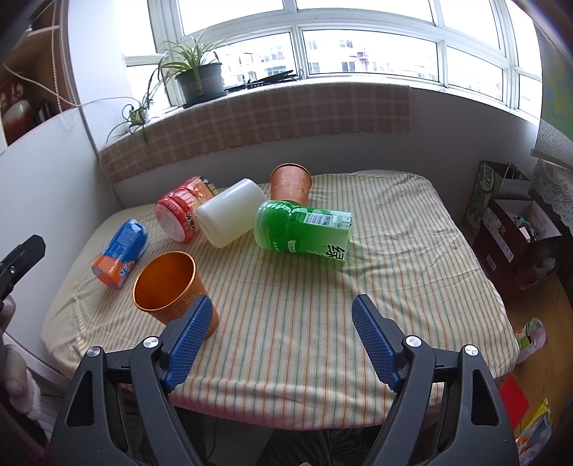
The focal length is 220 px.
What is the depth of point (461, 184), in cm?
50.8
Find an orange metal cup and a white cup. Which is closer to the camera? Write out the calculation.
Orange metal cup: pixel (291, 181), depth ~ 32.3 cm
White cup: pixel (225, 217), depth ~ 28.8 cm
Compare the depths: 28.8 < 32.3
Answer: white cup
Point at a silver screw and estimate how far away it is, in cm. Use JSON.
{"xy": [150, 342], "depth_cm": 6.7}
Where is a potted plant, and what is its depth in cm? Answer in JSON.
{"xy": [196, 65], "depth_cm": 43.7}
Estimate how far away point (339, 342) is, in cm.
19.3
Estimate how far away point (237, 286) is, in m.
0.267
